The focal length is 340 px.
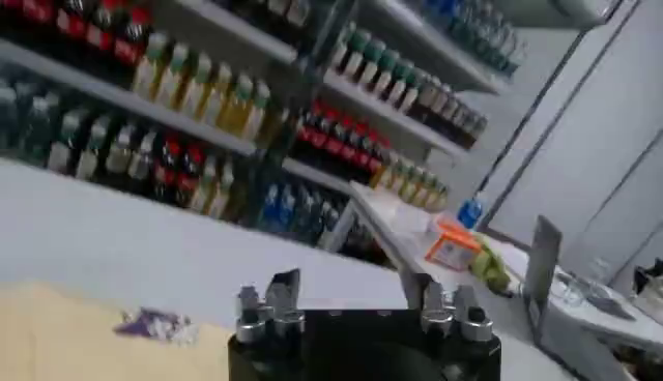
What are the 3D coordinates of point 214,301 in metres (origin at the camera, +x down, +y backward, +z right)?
(0.117, -0.375, -0.130)

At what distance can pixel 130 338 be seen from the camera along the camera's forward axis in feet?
0.92

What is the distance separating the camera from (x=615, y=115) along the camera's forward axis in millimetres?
2916

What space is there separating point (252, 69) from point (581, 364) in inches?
57.33

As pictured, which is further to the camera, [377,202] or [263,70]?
[263,70]

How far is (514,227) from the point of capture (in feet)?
10.15

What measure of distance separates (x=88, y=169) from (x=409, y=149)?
1.45m

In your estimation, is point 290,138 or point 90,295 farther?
point 290,138

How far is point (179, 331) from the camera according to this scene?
0.31 m

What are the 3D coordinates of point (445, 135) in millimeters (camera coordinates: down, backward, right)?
(-283, -1604, 532)

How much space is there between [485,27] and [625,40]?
2094mm

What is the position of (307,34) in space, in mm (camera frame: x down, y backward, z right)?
(-557, -1181, -88)

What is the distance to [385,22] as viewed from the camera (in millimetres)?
1439

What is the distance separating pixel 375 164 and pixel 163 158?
2.718 ft

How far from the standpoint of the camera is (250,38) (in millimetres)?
1137

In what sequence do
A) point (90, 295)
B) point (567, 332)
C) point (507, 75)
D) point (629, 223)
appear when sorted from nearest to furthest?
point (90, 295) → point (567, 332) → point (507, 75) → point (629, 223)

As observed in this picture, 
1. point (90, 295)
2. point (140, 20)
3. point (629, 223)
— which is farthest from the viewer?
point (629, 223)

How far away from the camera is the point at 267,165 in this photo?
123.0 centimetres

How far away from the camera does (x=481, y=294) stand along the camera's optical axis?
868 millimetres

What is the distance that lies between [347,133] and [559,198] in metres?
2.66

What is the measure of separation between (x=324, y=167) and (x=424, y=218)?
0.45 meters

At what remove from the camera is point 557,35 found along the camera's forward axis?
5.852ft

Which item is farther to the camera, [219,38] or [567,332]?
[219,38]
